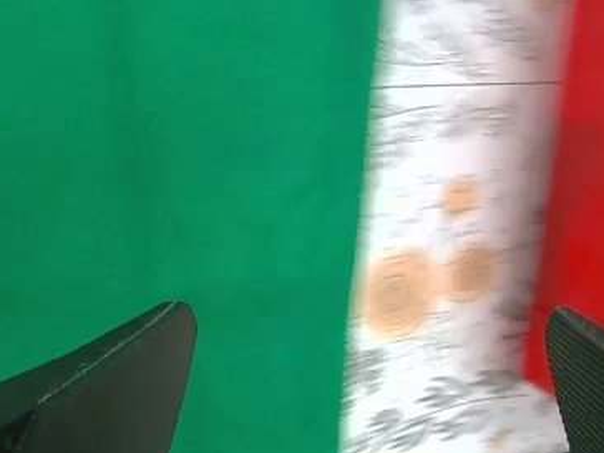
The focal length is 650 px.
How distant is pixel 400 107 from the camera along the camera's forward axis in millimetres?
274

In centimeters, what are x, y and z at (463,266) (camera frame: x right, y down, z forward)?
(7.7, 1.9, 30.3)

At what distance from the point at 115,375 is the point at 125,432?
0.011 meters

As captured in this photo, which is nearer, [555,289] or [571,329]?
[571,329]

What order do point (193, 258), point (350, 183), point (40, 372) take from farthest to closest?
point (350, 183), point (193, 258), point (40, 372)

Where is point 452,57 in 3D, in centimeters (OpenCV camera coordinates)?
(6.6, -7.4, 28.1)

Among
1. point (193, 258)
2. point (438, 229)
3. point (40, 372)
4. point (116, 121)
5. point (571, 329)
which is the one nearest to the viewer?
point (40, 372)

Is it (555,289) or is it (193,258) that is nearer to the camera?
(193,258)

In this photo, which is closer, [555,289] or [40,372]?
[40,372]

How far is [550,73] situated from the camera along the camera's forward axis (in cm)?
30.6

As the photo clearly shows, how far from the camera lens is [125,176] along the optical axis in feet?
0.758

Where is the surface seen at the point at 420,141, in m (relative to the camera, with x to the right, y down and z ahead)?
(0.052, -0.037, 0.281)

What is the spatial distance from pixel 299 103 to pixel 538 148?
0.129m

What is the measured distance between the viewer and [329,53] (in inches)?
10.10

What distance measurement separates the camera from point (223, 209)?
249mm

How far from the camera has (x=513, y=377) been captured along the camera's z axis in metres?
0.330

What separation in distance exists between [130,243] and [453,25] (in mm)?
162

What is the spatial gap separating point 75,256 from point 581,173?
8.59 inches

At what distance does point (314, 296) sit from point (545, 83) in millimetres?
153

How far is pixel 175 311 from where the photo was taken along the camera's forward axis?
0.144m

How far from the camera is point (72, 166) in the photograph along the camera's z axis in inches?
8.80

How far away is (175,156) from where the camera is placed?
237 millimetres

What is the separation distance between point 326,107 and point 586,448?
0.574 feet
